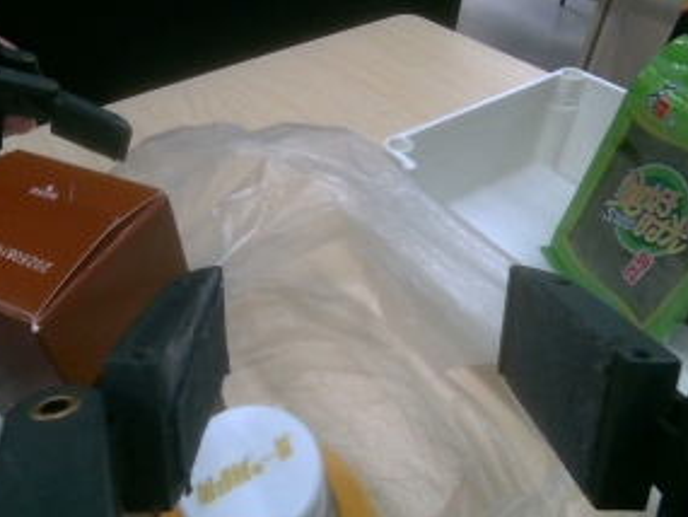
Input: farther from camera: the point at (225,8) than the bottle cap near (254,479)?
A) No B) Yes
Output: B
